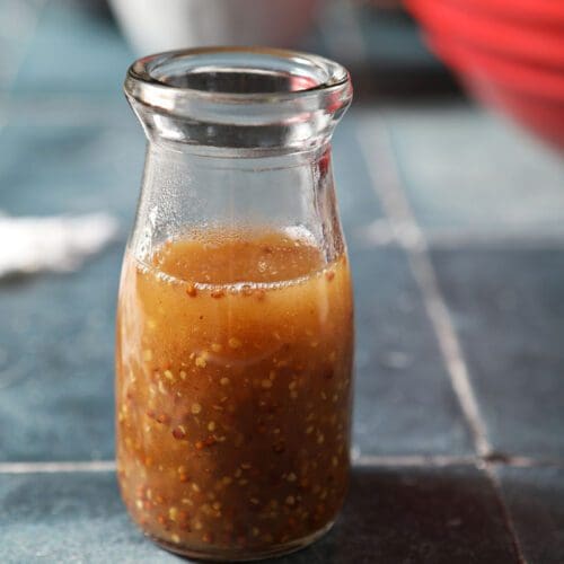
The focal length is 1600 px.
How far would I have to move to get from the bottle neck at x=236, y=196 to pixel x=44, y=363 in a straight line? Roughly 16.7 cm in a straight line.
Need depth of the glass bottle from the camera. Looks like 42.1 cm.
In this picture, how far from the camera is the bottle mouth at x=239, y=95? It's 40.2 cm away.
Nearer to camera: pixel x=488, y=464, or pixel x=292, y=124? The nearer one is pixel x=292, y=124.
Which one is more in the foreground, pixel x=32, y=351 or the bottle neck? The bottle neck is nearer the lens.
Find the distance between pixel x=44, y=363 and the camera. I'd say 56.8 cm.
